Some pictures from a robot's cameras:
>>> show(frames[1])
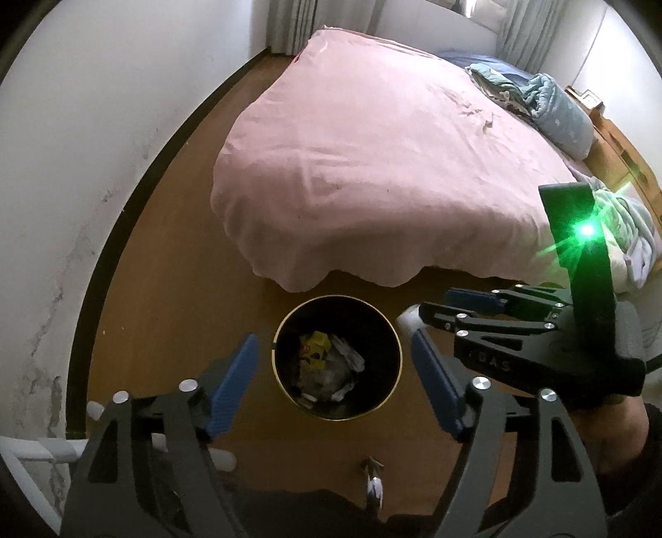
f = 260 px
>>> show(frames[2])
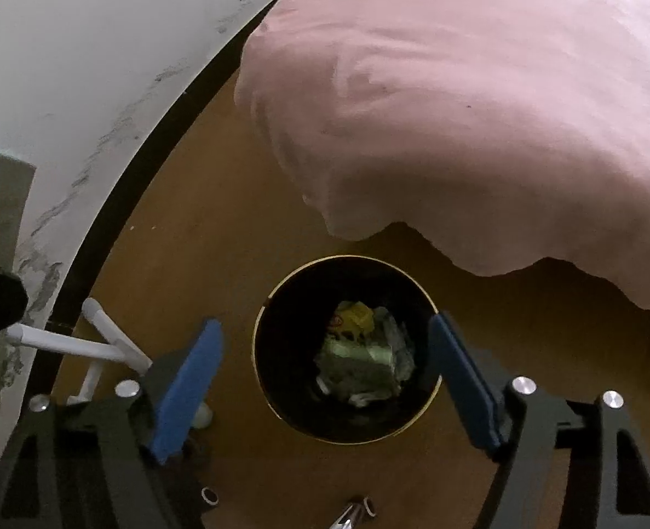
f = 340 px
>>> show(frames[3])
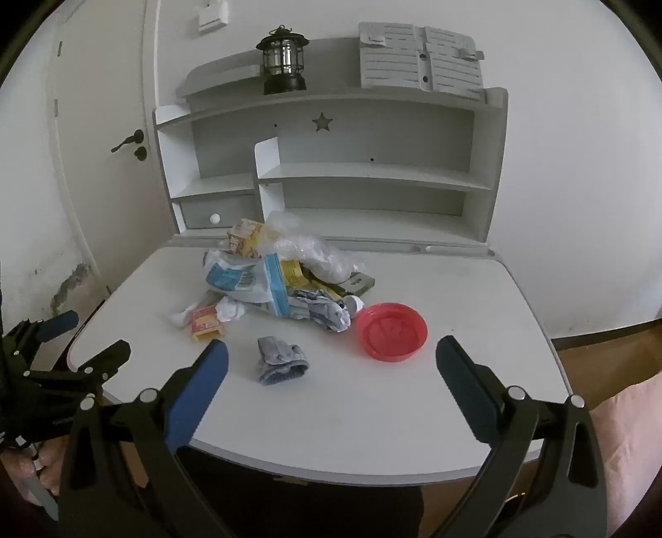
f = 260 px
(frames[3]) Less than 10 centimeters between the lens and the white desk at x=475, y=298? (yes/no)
no
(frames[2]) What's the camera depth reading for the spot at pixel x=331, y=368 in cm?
54.5 centimeters
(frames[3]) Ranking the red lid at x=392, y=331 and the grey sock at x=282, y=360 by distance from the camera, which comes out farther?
the red lid
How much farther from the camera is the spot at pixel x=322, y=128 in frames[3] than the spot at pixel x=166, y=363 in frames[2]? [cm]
44.3 centimeters
